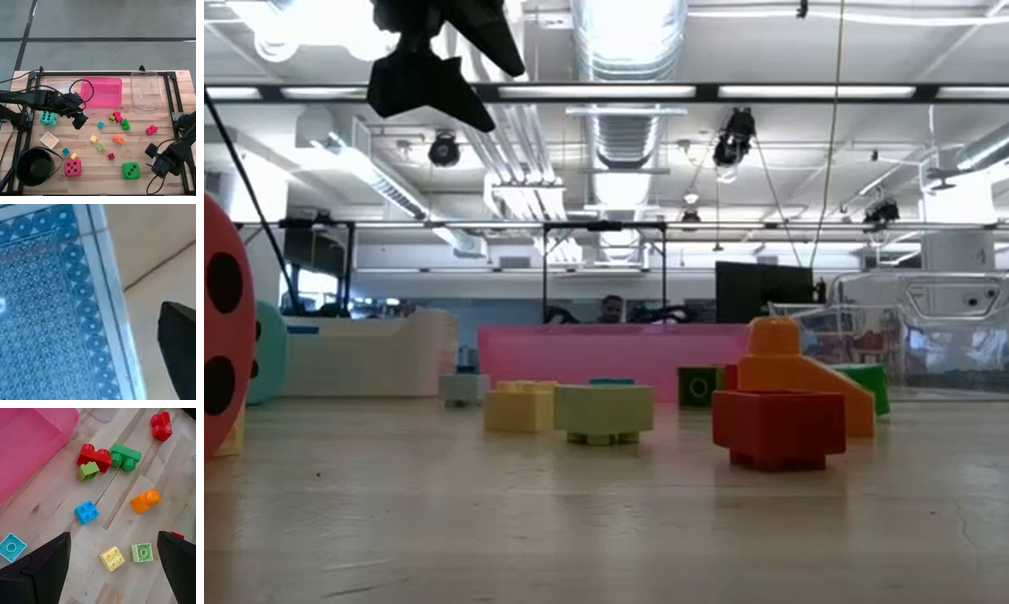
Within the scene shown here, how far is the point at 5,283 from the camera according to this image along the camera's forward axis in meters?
0.12

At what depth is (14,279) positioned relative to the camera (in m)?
0.12

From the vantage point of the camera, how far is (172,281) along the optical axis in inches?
5.65

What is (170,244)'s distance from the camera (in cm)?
13.8

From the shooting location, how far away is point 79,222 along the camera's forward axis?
0.11 meters

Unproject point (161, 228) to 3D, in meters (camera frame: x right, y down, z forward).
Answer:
(0.019, -0.023, 0.135)

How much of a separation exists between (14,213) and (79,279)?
0.087 ft

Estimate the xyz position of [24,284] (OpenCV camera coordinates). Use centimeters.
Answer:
(-2.1, -0.5, 11.6)

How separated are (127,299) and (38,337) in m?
0.04

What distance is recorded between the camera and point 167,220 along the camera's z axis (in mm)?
135

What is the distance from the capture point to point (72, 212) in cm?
10.9

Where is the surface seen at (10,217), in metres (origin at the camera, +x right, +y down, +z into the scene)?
(-0.023, -0.023, 0.107)

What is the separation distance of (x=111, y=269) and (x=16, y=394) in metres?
0.05

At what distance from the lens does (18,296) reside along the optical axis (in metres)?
0.12

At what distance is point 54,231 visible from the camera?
11.0 centimetres

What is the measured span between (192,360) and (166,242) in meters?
0.05

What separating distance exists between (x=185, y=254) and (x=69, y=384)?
5.5cm

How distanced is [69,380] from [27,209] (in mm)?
55
